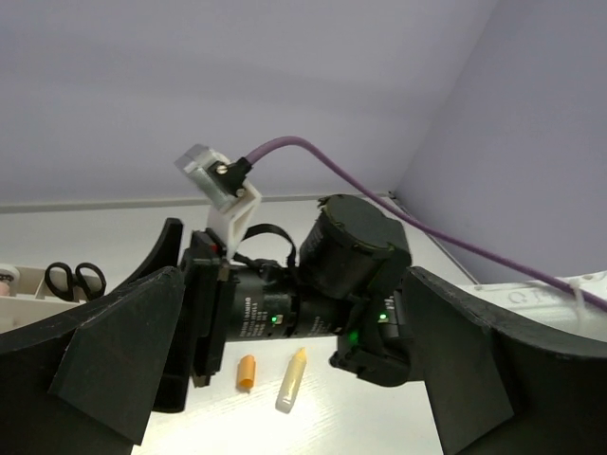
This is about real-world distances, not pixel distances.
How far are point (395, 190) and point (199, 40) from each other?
0.731m

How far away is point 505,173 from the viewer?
868mm

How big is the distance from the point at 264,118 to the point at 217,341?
0.626 m

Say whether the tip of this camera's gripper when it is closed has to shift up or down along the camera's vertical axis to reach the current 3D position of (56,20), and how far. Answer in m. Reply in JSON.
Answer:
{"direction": "up", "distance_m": 0.318}

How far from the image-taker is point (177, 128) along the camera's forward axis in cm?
70.8

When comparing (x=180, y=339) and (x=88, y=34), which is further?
(x=88, y=34)

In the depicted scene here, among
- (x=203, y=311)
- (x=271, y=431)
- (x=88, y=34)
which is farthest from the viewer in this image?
(x=88, y=34)

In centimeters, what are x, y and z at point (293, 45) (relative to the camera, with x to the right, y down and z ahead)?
(-2.4, -35.7, 70.4)

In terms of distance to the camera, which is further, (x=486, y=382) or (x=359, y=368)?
(x=359, y=368)

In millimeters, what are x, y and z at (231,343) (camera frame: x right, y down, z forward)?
(-112, 166, 555)

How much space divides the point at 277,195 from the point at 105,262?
449mm

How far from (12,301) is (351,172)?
0.804m

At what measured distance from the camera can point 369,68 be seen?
0.815 m

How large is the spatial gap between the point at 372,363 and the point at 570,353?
232 millimetres

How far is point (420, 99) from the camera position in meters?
0.946

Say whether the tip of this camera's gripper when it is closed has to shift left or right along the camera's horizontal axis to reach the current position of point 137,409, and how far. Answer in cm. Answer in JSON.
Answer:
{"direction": "left", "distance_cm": 4.6}

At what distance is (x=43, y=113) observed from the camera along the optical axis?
589 mm

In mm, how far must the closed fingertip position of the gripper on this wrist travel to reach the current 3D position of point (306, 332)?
142

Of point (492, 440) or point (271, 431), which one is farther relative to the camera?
point (271, 431)

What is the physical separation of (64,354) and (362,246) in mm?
178

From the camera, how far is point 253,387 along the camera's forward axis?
514 mm

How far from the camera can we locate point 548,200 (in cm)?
79.4

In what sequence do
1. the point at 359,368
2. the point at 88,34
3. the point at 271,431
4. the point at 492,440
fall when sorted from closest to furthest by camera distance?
the point at 492,440 < the point at 359,368 < the point at 271,431 < the point at 88,34

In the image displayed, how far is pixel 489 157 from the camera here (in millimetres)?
896

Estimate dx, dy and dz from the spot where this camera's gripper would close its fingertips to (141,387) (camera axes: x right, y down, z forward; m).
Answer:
(-0.045, 0.032, -0.035)

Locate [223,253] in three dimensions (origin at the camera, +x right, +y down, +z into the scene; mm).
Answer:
(-53, 13, 239)

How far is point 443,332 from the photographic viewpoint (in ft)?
0.357
